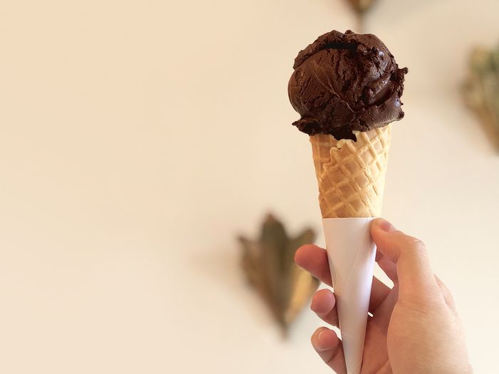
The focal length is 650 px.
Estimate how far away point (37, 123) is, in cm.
50.7
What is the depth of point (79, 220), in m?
0.51
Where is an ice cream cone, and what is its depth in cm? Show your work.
Location: (351, 172)
Edges: (341, 217), (361, 132)
Span in pixels = √((361 - 341)² + (217 - 132)²) = 87 px
Real span ≈ 5.3 cm
Depth = focal length × real span / span in pixels = 650 × 5.3 / 87 = 39.6 cm
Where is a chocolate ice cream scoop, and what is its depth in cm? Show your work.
Location: (345, 85)
Edges: (289, 96), (406, 72)
Span in pixels = √((406 - 289)² + (96 - 72)²) = 119 px
Real span ≈ 6.9 cm
Depth = focal length × real span / span in pixels = 650 × 6.9 / 119 = 37.7 cm
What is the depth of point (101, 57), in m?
0.52
